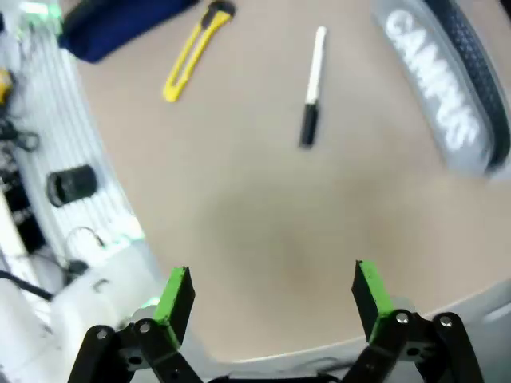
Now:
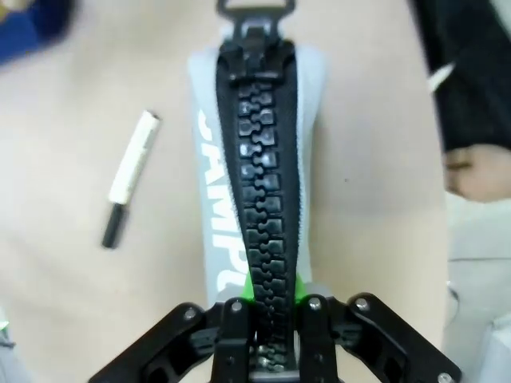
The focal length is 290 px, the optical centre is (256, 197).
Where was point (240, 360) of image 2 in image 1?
on the gripper
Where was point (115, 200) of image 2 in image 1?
[308, 101]
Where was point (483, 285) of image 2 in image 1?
out of view
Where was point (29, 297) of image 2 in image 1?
[213, 236]
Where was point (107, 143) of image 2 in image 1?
[282, 57]
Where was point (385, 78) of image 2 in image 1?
out of view
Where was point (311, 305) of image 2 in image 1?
on the gripper
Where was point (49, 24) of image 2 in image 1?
out of view
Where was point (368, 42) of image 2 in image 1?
out of view
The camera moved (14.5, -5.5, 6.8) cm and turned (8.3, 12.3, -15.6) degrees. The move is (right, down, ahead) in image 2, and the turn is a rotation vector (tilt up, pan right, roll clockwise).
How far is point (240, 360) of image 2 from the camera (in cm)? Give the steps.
Match in image 1: it moves with the camera, so can't triangulate
Depth ≈ 8.0 cm
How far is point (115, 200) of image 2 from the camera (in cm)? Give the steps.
Match in image 1: (308, 101)
Lens distortion: too large to triangulate
Depth ≈ 25.5 cm
